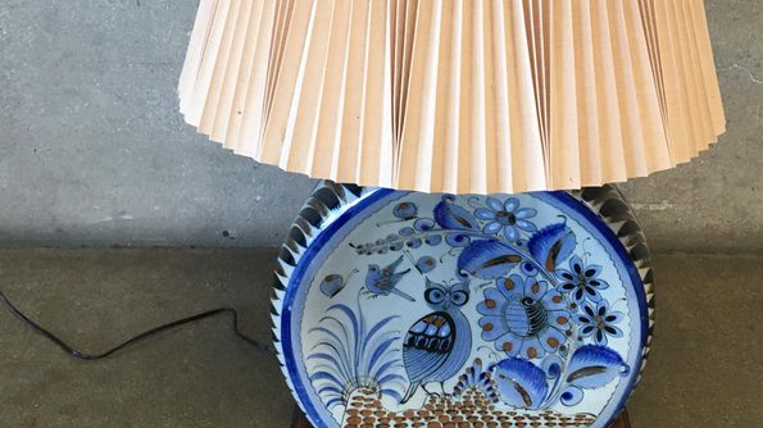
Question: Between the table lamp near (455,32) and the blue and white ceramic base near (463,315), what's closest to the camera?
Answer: The table lamp

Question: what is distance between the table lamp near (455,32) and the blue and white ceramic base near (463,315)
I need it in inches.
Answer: About 12in

